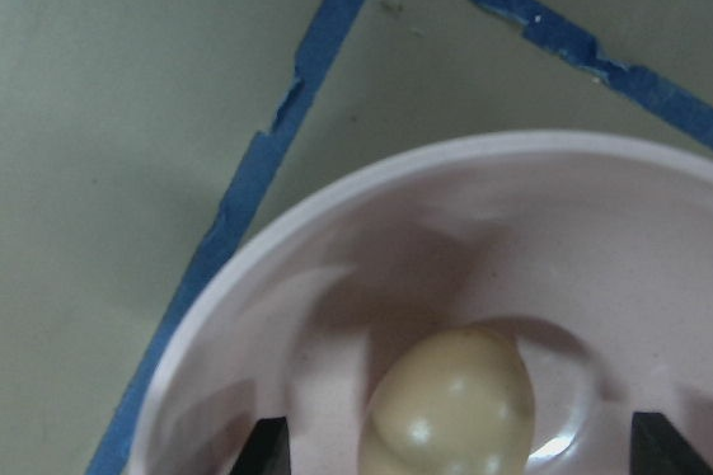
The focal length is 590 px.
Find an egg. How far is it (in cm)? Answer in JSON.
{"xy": [448, 431], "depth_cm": 14.1}
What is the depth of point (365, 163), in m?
0.166
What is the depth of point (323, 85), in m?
0.163
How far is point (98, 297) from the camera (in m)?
0.173
